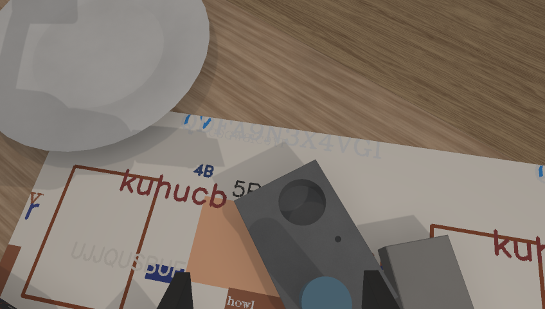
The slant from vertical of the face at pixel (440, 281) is 90°.
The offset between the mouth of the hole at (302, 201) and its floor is 0.02 meters.
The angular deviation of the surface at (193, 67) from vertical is 79°.
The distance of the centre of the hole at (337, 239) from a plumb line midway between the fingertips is 0.06 meters.
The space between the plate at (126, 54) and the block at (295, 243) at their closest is 0.12 meters.
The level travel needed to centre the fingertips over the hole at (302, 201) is 0.07 meters.
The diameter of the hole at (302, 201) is 0.04 meters.
